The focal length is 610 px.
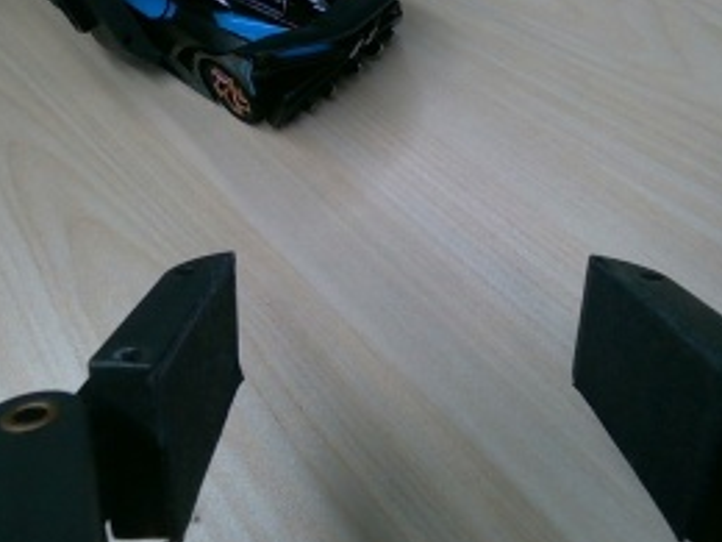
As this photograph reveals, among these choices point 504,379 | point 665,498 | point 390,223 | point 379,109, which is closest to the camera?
point 665,498

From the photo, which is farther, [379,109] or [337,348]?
[379,109]

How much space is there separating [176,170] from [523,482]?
12.5 centimetres

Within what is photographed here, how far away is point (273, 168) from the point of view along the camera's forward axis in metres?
0.17

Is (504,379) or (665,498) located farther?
(504,379)

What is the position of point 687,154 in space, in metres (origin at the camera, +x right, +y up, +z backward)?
(0.089, 0.032, -0.164)

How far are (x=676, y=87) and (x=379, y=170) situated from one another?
9.1cm

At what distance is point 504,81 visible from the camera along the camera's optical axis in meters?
0.18

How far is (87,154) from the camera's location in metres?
0.18

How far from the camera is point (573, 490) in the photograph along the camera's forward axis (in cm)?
12.4

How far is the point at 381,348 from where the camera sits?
0.14 m

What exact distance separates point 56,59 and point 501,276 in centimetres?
17.1

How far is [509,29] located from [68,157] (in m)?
0.15

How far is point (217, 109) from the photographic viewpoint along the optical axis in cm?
18.8

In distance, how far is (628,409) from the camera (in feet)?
0.28

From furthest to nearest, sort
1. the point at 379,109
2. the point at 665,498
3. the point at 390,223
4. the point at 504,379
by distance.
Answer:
1. the point at 379,109
2. the point at 390,223
3. the point at 504,379
4. the point at 665,498

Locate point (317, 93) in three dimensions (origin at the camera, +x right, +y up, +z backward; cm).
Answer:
(-1.3, 5.4, -18.2)

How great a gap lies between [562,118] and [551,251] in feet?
0.15

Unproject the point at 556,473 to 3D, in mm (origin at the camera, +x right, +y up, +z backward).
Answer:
(40, -42, -126)

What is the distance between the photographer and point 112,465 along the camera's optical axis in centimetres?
6.9

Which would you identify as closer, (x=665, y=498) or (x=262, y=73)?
(x=665, y=498)

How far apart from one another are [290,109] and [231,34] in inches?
1.07

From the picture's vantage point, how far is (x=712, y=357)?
6.8 cm
